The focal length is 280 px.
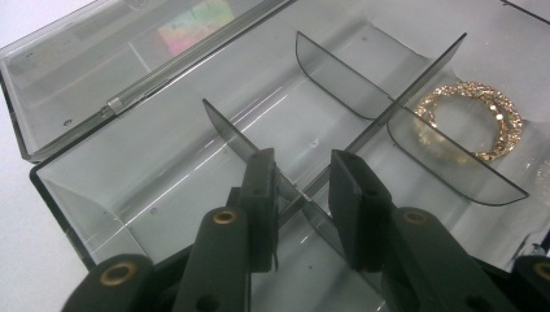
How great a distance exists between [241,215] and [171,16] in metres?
0.162

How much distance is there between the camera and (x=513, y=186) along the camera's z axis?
12.7 centimetres

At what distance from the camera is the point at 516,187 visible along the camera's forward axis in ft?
0.415

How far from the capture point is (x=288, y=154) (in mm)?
135

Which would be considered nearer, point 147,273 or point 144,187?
point 147,273

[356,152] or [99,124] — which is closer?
[99,124]

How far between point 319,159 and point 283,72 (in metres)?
0.055

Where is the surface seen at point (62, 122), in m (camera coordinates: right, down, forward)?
(-0.109, -0.017, 0.143)

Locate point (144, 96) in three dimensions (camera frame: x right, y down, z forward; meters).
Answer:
(-0.046, -0.021, 0.100)

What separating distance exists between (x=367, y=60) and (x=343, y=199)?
0.110m

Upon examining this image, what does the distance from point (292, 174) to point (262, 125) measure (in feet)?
0.099

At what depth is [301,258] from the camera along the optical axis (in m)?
0.114

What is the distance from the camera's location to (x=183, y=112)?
0.145 m

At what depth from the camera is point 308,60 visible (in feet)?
0.480

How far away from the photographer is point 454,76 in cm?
15.6

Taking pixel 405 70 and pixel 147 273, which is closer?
pixel 147 273

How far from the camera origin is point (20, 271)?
0.113 meters
